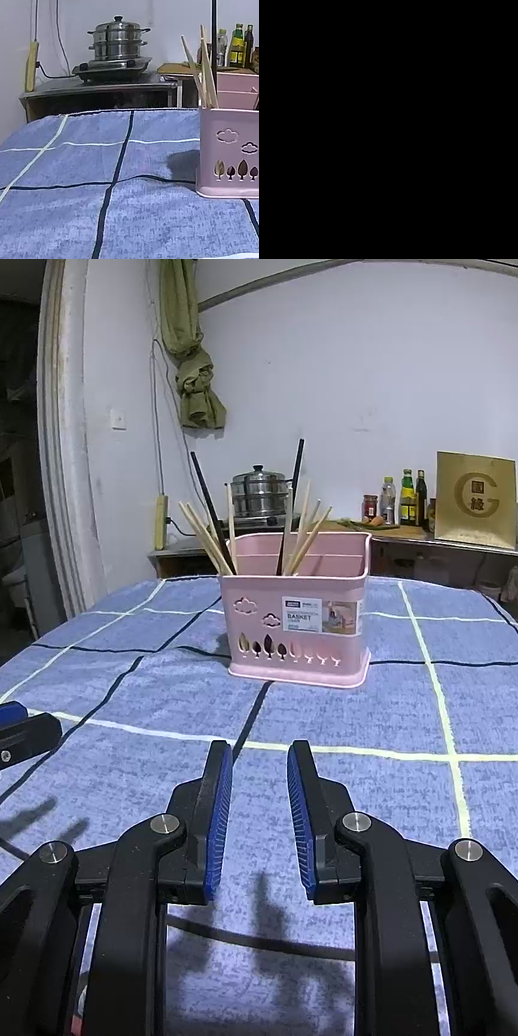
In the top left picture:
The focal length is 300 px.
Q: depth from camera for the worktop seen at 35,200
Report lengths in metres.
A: 0.372
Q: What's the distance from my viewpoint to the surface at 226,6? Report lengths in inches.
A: 61.2
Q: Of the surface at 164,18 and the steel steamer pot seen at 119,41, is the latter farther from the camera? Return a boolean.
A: False
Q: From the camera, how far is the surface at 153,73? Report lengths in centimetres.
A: 148.2
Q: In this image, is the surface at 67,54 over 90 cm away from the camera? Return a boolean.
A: True
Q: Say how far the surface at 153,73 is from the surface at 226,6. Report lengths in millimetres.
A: 594
